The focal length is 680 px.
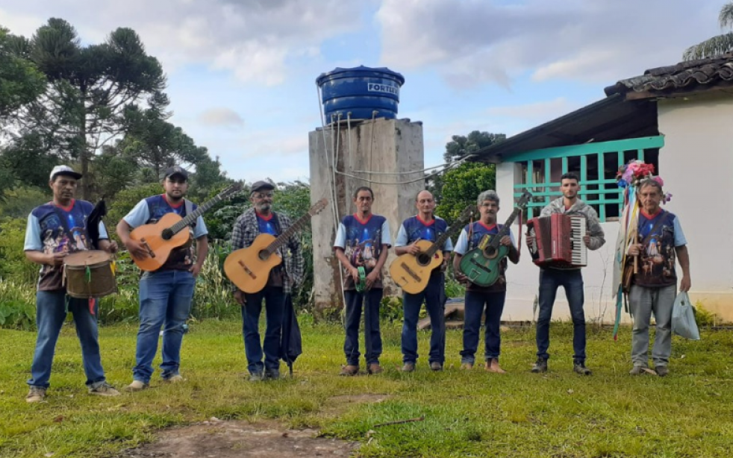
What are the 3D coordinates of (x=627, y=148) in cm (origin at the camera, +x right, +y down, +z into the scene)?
(378, -117, 988)

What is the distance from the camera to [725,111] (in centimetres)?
922

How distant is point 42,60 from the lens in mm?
24419

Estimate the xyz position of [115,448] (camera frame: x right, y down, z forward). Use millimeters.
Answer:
(-1444, 1264, 3928)

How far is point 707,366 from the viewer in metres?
6.59

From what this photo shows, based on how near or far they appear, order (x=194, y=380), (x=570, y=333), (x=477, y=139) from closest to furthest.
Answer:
(x=194, y=380) < (x=570, y=333) < (x=477, y=139)

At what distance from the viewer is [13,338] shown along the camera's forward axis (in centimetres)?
996

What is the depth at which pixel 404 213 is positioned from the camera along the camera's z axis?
9.88 metres

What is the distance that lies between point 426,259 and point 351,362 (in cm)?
120

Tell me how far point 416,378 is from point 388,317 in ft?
14.4

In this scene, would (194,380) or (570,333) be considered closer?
(194,380)

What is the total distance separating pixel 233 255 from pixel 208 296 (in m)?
7.36

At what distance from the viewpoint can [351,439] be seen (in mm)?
4117

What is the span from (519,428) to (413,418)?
0.68 m

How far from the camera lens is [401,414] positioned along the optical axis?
178 inches

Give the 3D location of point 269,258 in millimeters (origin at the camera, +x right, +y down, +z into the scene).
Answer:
(-858, 260, 6013)

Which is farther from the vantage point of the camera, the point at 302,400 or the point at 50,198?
the point at 50,198

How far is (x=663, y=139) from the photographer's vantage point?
9578 millimetres

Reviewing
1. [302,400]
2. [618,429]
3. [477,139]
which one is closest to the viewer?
[618,429]

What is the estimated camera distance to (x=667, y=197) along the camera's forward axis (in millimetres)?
7001

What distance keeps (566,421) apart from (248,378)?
9.75 feet

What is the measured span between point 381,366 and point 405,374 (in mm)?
628

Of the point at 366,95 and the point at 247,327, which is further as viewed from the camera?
the point at 366,95
